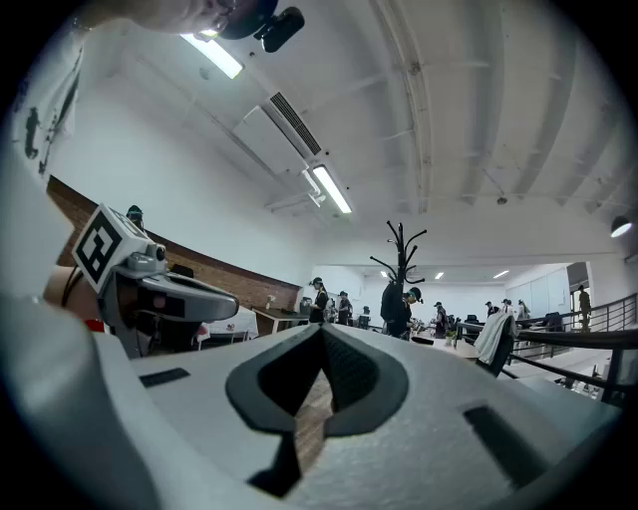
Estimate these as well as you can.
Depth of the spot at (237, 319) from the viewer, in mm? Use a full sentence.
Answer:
The spot at (237, 319) sits 2048 mm from the camera.
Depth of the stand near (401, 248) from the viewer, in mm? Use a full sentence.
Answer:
The stand near (401, 248) sits 908 mm from the camera.
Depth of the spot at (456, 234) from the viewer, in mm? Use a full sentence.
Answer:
The spot at (456, 234) sits 2621 mm from the camera.
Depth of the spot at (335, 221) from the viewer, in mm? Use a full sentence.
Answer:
The spot at (335, 221) sits 4121 mm from the camera.
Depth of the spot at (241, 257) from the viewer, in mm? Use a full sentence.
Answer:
The spot at (241, 257) sits 2647 mm from the camera.
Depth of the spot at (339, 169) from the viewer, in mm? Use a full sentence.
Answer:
The spot at (339, 169) sits 2581 mm from the camera.
